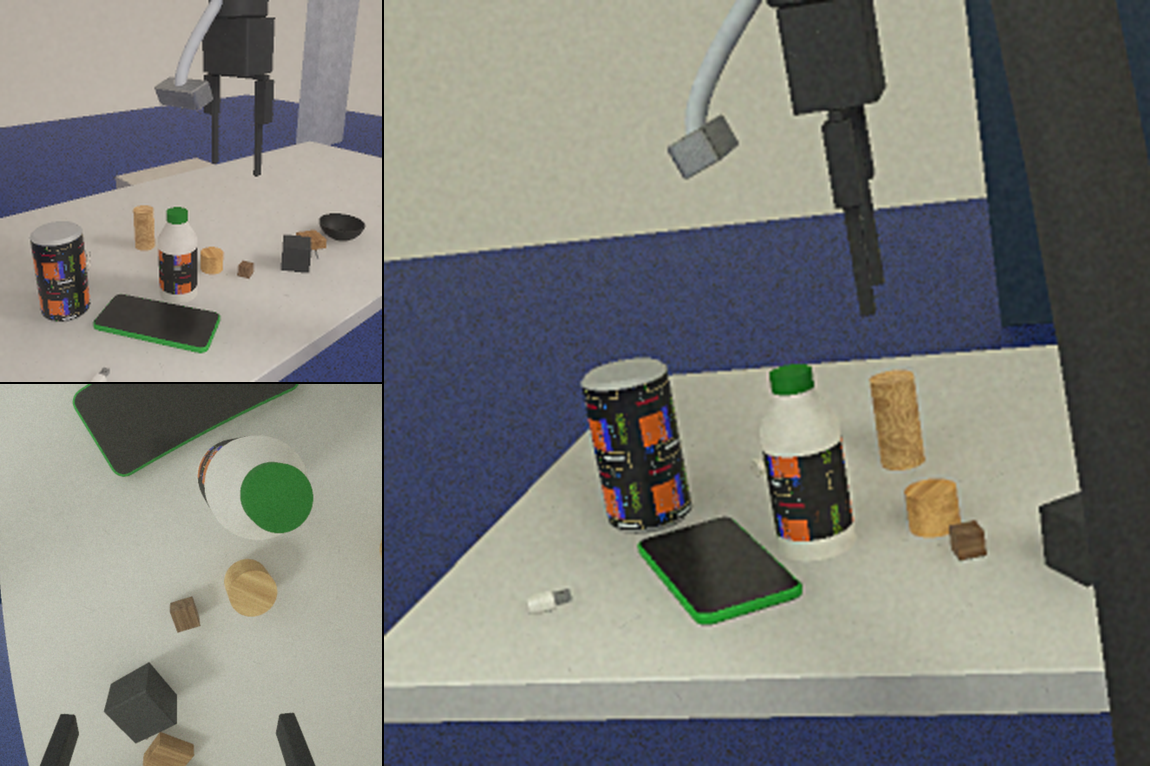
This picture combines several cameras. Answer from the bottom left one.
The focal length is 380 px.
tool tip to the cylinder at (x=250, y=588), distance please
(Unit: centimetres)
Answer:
It's 16.6 centimetres.
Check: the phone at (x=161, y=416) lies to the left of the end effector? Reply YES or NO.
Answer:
YES
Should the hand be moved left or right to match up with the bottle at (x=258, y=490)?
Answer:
right
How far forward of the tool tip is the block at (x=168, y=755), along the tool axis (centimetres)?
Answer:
Around 17.1 centimetres forward.
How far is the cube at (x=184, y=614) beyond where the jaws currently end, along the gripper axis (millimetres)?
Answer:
Roughly 168 millimetres ahead of the tips.
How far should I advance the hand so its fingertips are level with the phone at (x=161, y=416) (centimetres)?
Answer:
17.5 centimetres or so.
